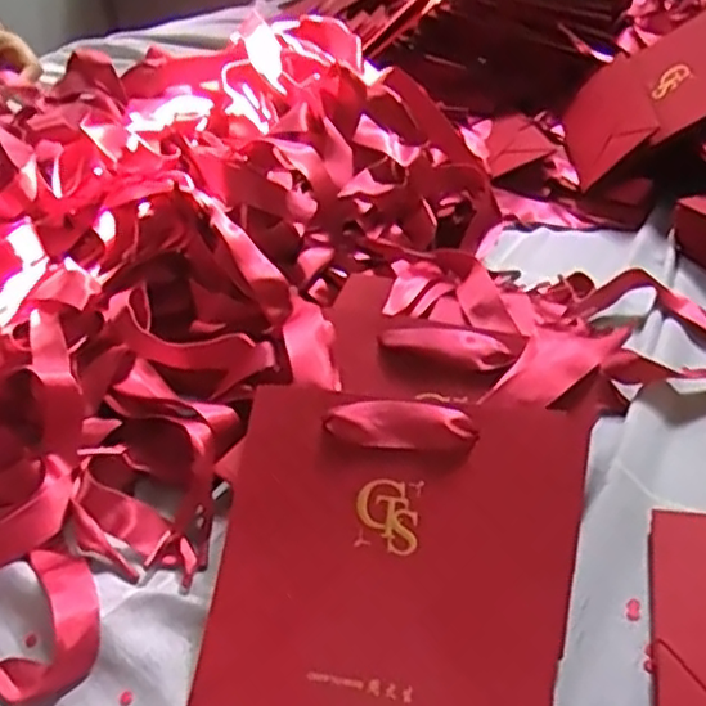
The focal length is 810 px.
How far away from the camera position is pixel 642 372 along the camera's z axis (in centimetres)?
44.7

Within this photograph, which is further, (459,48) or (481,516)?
(459,48)

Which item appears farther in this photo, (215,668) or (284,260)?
(284,260)

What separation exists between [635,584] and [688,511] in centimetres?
4.7

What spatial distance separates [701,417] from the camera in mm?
441

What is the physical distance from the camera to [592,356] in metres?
0.374

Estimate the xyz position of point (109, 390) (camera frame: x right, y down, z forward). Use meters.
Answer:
(-0.130, 0.020, 0.430)

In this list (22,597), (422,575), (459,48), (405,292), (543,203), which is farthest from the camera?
(459,48)

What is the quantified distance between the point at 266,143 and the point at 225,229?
78 mm

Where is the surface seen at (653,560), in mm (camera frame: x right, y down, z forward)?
(132, 91, 366)

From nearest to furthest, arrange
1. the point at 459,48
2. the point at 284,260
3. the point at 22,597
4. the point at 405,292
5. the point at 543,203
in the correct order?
the point at 22,597 < the point at 405,292 < the point at 284,260 < the point at 543,203 < the point at 459,48

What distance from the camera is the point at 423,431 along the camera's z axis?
34.8 centimetres

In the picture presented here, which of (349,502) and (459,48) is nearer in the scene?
(349,502)

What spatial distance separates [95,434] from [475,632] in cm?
21.6

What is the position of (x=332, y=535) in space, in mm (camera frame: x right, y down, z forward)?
(-9, 76, 342)

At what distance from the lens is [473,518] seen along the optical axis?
337 mm

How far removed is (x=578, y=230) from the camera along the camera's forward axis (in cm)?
60.9

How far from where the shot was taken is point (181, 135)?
1.712 feet

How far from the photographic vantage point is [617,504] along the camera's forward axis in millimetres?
386

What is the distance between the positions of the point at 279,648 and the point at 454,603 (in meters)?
0.072

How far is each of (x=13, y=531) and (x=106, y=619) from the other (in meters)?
0.066

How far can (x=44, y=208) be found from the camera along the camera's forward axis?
1.713 feet

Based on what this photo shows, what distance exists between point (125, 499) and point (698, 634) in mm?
254
